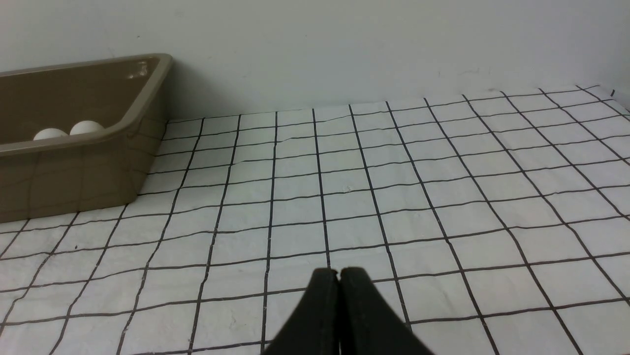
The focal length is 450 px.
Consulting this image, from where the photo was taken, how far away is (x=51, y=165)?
39.2cm

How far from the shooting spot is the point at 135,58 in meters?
0.54

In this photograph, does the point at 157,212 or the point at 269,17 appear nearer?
the point at 157,212

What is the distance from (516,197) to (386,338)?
1.133 feet

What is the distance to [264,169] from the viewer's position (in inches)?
18.63

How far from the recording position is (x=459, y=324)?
11.31 inches

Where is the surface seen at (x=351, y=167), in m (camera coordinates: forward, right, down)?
(0.458, 0.027, -0.018)

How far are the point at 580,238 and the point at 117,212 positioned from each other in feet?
1.33

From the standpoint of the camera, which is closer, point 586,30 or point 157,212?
point 157,212

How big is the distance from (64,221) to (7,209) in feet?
0.17

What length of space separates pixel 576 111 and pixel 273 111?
36.4 centimetres

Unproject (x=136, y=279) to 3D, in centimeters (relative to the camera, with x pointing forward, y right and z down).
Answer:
(35.2, -14.8, 7.4)

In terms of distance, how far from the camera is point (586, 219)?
357mm

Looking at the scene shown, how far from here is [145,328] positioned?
0.31 m

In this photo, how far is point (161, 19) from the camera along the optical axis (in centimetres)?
53.0

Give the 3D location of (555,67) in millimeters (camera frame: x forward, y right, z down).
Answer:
(556, 286, -146)

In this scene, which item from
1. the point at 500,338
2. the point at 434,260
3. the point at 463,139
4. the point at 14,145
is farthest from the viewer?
the point at 463,139

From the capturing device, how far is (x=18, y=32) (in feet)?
1.77

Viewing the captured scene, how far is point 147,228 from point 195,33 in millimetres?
258

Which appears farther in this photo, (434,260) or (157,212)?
(157,212)

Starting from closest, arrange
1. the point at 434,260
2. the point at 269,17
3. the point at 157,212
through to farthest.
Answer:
the point at 434,260, the point at 157,212, the point at 269,17

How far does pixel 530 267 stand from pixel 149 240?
30.9 centimetres

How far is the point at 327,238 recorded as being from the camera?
369 mm
